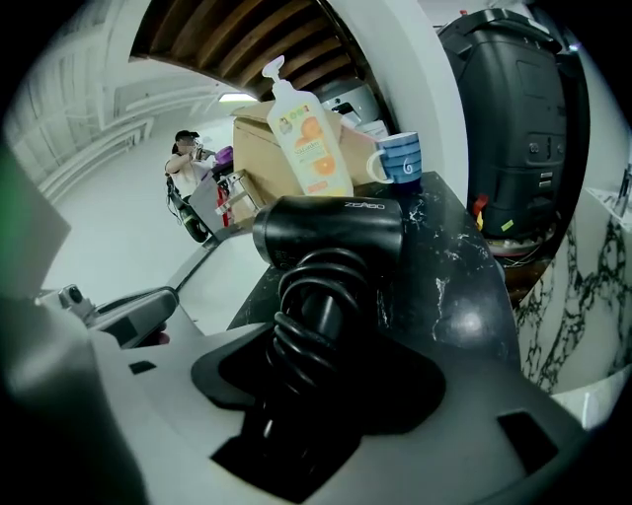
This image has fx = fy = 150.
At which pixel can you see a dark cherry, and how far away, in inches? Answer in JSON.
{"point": null, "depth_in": null}

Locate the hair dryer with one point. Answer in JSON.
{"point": [332, 232]}

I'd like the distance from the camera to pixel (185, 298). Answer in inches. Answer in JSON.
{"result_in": 12.8}

